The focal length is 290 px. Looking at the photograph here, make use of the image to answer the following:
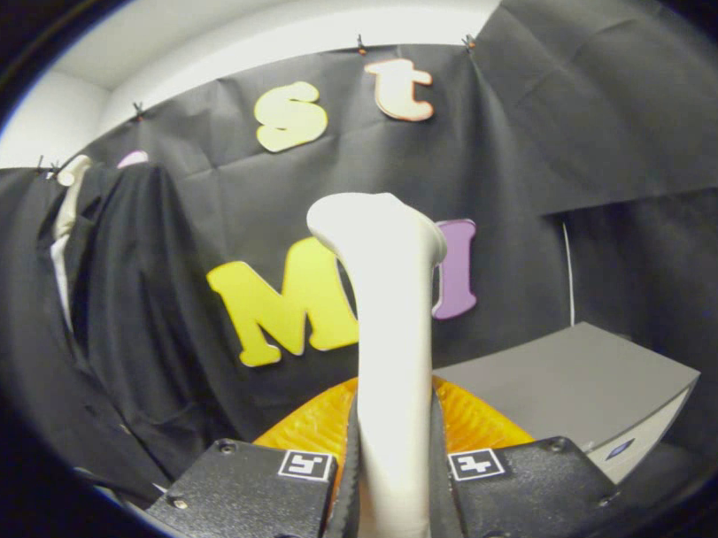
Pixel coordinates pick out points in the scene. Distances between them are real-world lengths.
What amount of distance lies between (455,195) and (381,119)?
0.34 metres

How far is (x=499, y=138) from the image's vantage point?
2.311 feet

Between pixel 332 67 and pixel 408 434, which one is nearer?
pixel 408 434

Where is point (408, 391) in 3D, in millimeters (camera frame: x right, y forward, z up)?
(19, 108, -59)

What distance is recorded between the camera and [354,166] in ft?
2.34

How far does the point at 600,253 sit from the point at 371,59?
0.97 metres

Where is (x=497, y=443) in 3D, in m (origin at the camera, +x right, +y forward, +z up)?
(0.045, 0.071, -0.071)

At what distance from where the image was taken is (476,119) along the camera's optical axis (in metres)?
0.72

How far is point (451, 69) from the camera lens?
0.70 m

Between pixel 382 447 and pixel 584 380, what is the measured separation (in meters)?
0.39

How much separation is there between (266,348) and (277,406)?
0.731 feet

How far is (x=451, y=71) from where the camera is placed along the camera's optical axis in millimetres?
699

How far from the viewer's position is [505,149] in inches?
27.68

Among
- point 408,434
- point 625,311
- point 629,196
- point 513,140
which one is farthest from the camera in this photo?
point 513,140

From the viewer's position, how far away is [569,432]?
208mm

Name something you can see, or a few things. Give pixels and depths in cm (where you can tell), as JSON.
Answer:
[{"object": "dark hanging garment", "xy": [126, 315]}, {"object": "smooth white plastic steamer handle", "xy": [391, 366], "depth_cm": 11.6}, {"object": "grey box", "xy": [577, 385], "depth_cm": 28.8}]

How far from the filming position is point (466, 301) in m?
0.79

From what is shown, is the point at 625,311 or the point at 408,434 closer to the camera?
the point at 408,434
